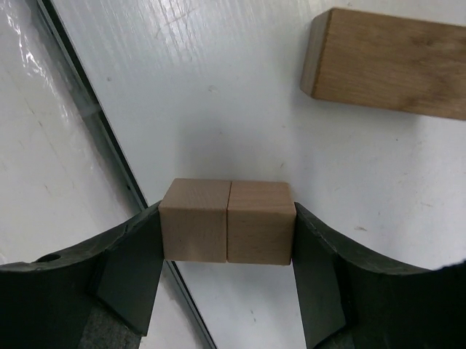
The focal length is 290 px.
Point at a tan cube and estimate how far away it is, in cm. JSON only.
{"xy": [261, 206], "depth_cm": 12.3}
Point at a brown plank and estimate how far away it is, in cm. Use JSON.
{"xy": [381, 61], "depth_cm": 9.7}
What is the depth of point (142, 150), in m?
0.145
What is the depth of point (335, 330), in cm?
7.5
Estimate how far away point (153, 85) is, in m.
0.133
